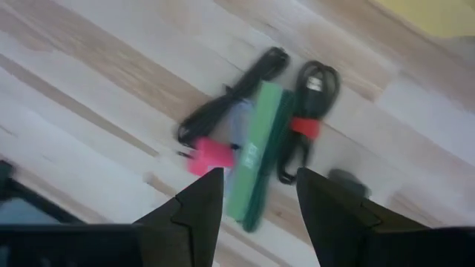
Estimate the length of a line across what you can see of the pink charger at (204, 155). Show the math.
True size ≈ 4.7 cm
Edges: (188, 160), (231, 148)
Size in the image = sqrt((231 - 188)^2 + (160 - 148)^2) = 45 px
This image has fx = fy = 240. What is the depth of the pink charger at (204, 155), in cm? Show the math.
Depth = focal length * true size / size in the image = 240 * 4.7 / 45 = 25.1 cm
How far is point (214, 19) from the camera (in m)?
0.26
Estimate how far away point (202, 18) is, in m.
0.26
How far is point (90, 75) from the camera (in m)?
0.28
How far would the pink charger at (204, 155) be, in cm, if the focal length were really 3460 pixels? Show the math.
Depth = focal length * true size / size in the image = 3460 * 4.7 / 45 = 361.4 cm
